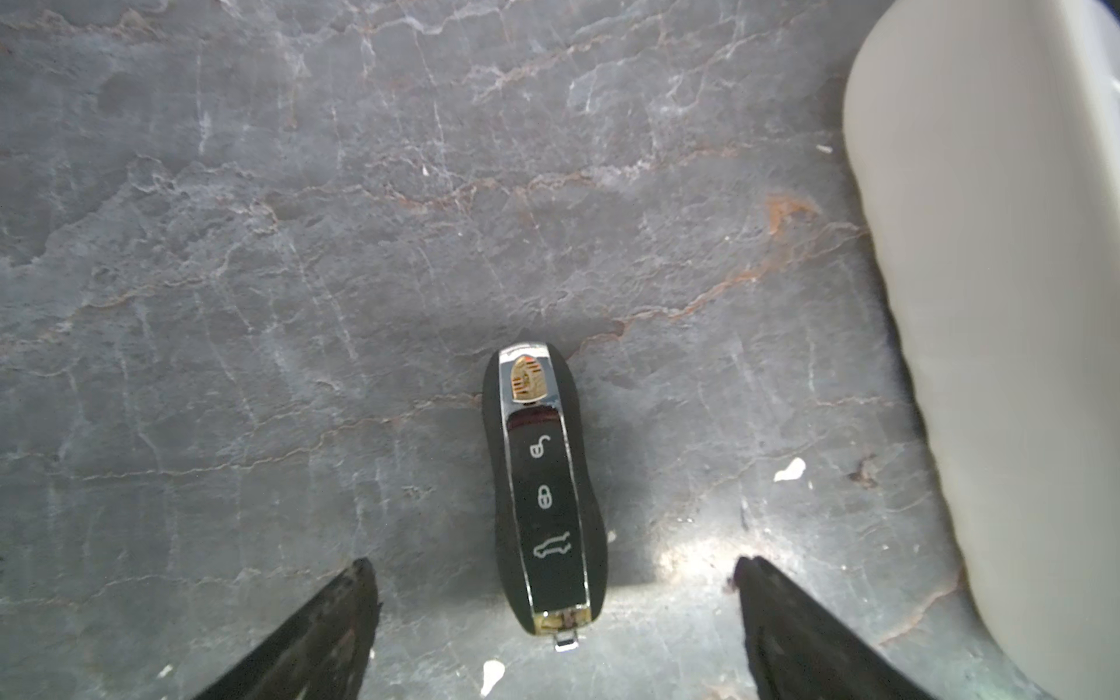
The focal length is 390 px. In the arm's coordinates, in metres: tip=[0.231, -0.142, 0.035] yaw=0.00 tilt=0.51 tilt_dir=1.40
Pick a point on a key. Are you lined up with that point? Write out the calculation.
Key: at (543, 485)
Where the gripper would land: (551, 552)
Offset right in the picture ≈ -0.002 m
Offset up in the picture ≈ 0.017 m
Picture right, in the arm's axes = (cos(yaw), sin(yaw)) = (cos(0.00), sin(0.00)) = (1.000, 0.000)
Picture up, in the arm's axes = (-sin(yaw), cos(yaw)) = (0.000, 1.000)
Move = offset right * picture right + offset up * picture up = -0.002 * (1.000, 0.000) + 0.017 * (0.000, 1.000) = (-0.002, 0.017) m
Goal = tip + move = (0.231, -0.142) + (-0.002, 0.017) = (0.229, -0.125) m
Distance to move = sqrt((-0.002)^2 + 0.017^2) = 0.017 m
Lined up (within 0.02 m)? 0.017 < 0.02, so yes
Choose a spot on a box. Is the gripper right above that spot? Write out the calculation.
Box: at (1001, 301)
Where the gripper would land: (551, 552)
Offset right in the picture ≈ 0.109 m
Offset up in the picture ≈ 0.062 m
Picture right, in the arm's axes = (cos(yaw), sin(yaw)) = (cos(0.00), sin(0.00)) = (1.000, 0.000)
Picture up, in the arm's axes = (-sin(yaw), cos(yaw)) = (0.000, 1.000)
Move = offset right * picture right + offset up * picture up = 0.109 * (1.000, 0.000) + 0.062 * (0.000, 1.000) = (0.109, 0.062) m
Goal = tip + move = (0.231, -0.142) + (0.109, 0.062) = (0.340, -0.080) m
Distance to move = sqrt(0.109^2 + 0.062^2) = 0.125 m
Lined up (within 0.02 m)? 0.125 >= 0.02, so no
